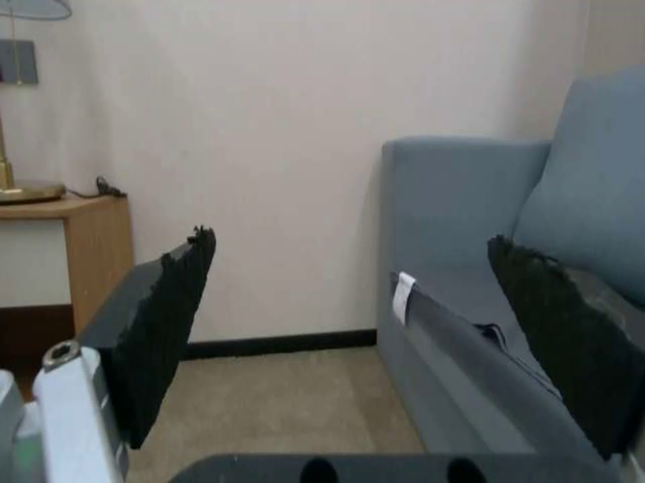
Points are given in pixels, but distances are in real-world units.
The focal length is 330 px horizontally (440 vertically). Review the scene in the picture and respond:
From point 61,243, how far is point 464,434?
868 mm

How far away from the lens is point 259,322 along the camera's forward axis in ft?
3.716

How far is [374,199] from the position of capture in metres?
1.148

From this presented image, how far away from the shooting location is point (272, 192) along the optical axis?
3.583ft

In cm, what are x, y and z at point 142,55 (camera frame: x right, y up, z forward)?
(-54.9, 42.8, 98.8)

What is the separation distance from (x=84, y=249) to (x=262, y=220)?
1.621ft

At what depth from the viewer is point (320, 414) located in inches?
35.09

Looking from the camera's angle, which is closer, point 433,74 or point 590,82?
point 590,82

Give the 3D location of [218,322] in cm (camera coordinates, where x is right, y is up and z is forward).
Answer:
(-35.5, -20.4, 111.0)

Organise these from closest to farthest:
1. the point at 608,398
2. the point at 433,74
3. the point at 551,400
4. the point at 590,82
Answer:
the point at 608,398
the point at 551,400
the point at 590,82
the point at 433,74

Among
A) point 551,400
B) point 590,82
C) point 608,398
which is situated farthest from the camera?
point 590,82

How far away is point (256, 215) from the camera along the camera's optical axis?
3.584 ft

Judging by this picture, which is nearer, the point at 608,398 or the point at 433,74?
the point at 608,398

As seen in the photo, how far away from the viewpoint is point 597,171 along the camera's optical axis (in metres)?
0.797

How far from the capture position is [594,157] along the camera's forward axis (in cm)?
82.0

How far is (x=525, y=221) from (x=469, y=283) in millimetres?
316

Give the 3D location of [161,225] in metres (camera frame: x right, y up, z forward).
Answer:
(-0.520, 0.042, 1.048)

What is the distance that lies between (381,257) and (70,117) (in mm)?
1025

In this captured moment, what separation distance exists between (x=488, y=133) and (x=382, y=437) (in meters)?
0.879

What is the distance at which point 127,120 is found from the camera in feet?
3.285

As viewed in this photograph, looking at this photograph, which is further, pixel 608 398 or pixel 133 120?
pixel 133 120

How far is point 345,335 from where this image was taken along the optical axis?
3.891 feet

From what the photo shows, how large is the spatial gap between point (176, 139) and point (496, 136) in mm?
1110
